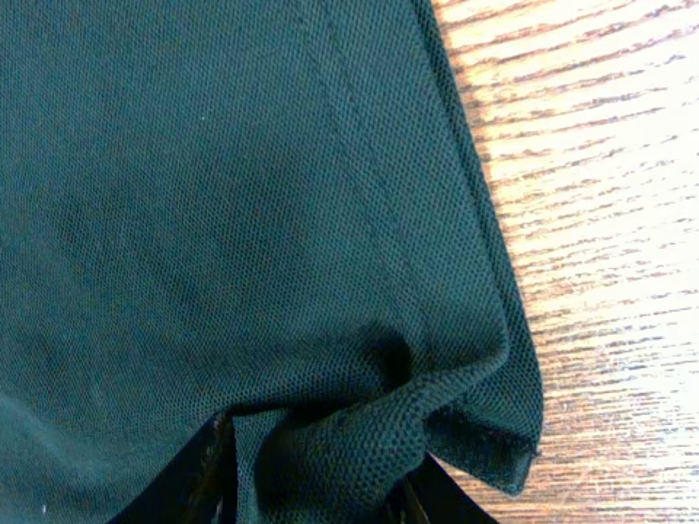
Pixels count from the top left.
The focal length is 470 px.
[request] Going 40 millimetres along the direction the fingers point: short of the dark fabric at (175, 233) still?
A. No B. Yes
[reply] A.
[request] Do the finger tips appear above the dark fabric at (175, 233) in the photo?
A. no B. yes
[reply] A.
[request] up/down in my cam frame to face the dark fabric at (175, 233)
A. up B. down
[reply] A.
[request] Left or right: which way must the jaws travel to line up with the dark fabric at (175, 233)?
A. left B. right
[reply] A.
